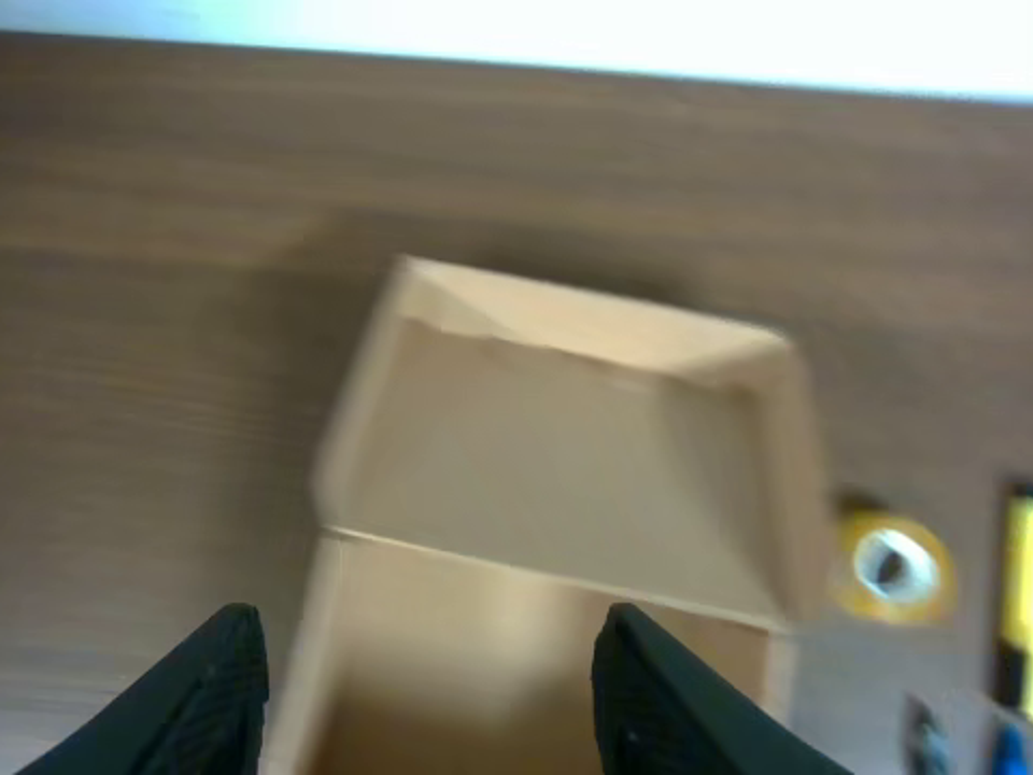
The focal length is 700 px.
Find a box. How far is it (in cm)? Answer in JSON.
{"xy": [567, 463], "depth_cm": 32.8}
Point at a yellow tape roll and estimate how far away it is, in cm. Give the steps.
Position in the image: (898, 584)
Endpoints: (892, 622), (901, 517)
Span in pixels = sqrt((901 - 892)^2 + (622 - 517)^2) = 105 px
Real span: about 5.5 cm
Depth = focal length * real span / span in pixels = 700 * 5.5 / 105 = 36.7 cm
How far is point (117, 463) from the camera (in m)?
0.406
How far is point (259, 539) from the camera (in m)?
0.394
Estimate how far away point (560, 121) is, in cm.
43.5
